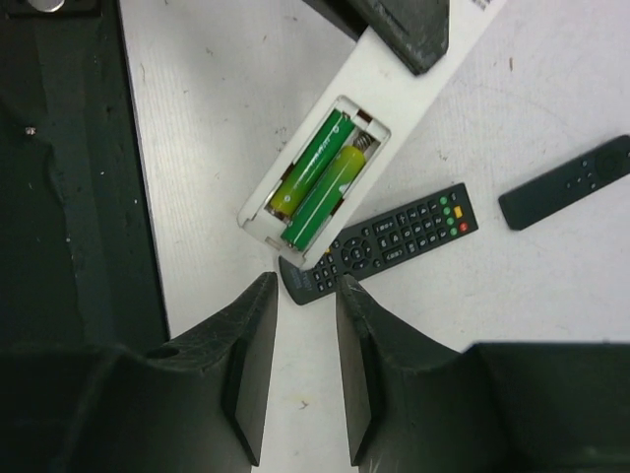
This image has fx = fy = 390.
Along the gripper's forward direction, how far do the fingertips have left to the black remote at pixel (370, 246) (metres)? 0.125 m
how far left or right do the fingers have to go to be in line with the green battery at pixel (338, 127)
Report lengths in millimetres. 12 mm to the right
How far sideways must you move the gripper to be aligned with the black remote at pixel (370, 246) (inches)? 2.1 in to the right
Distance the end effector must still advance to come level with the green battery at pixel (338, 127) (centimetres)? 3.7 cm
